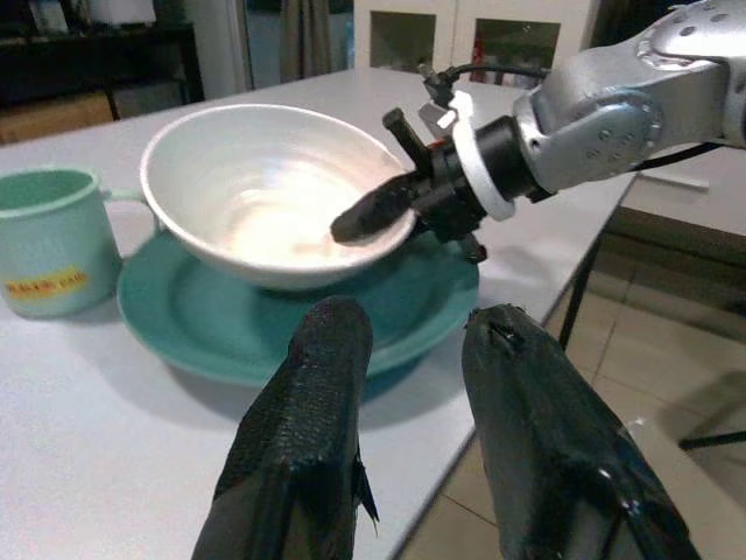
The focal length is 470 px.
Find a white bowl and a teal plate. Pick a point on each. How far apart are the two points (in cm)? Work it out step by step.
White bowl: at (222, 168), depth ≈ 31.5 cm
Teal plate: at (224, 329), depth ≈ 29.7 cm
Gap in the image plane ≈ 10.6 cm
Depth gap = 31.5 - 29.7 = 1.8 cm
Total distance = sqrt(gap in the image plane^2 + depth gap^2) = sqrt(10.6^2 + 1.8^2) = 10.8 cm
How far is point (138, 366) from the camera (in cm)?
28.0
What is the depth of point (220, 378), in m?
0.235
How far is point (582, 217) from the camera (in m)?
0.445
